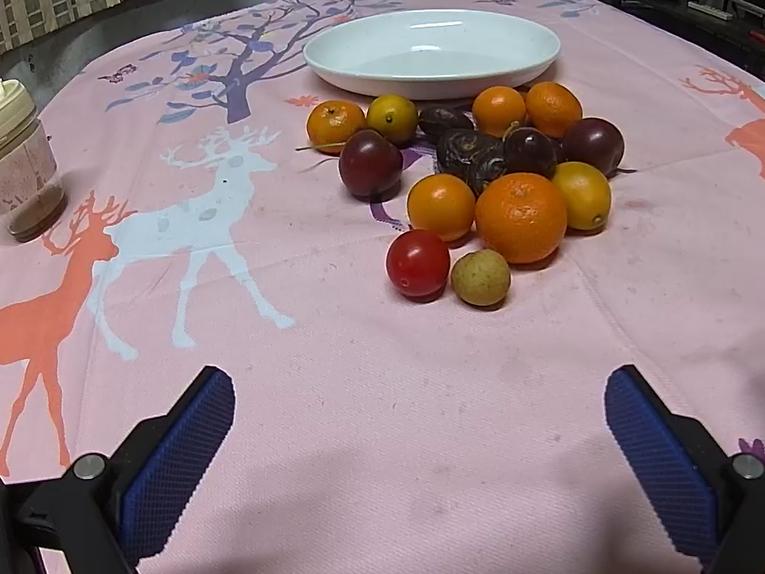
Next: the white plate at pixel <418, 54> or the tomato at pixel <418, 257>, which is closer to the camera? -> The tomato
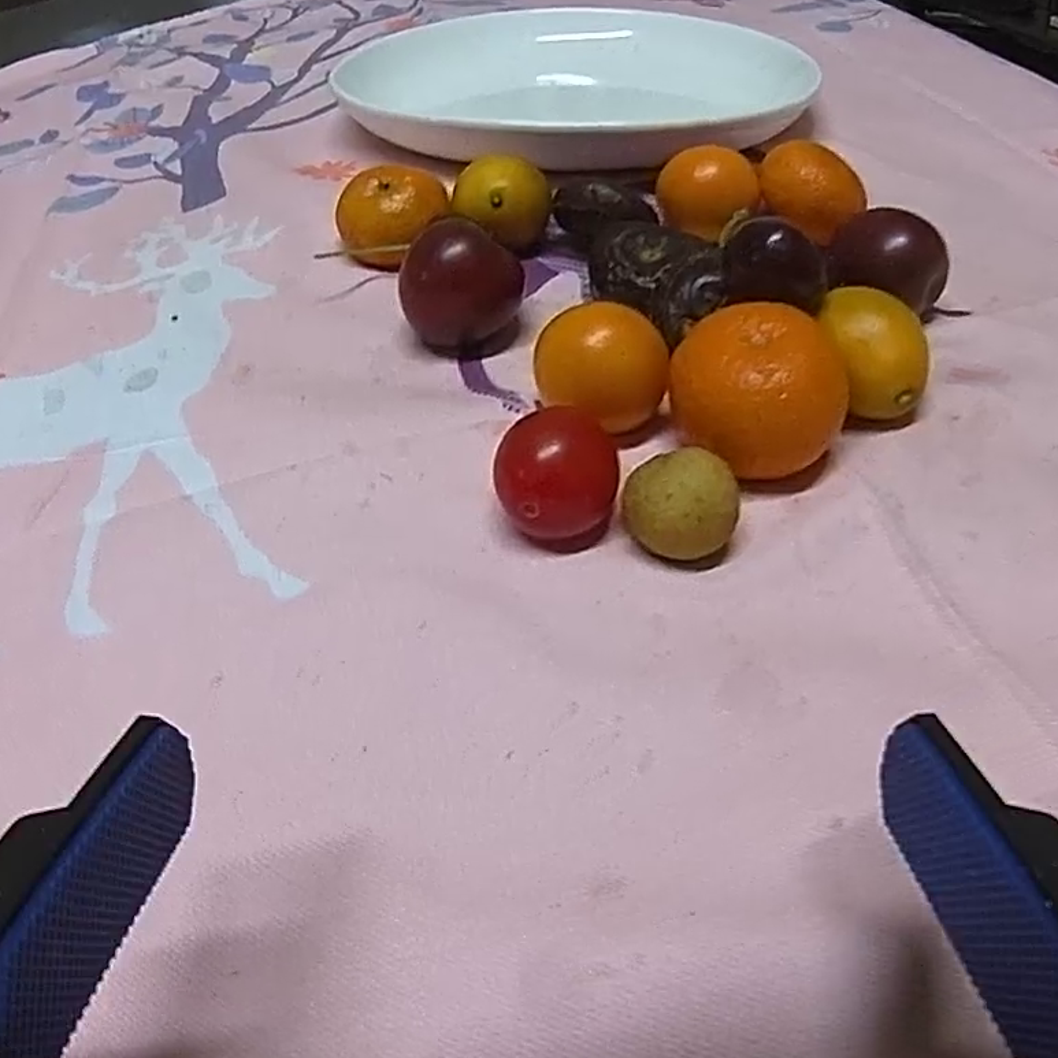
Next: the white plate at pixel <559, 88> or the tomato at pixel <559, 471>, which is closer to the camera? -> The tomato
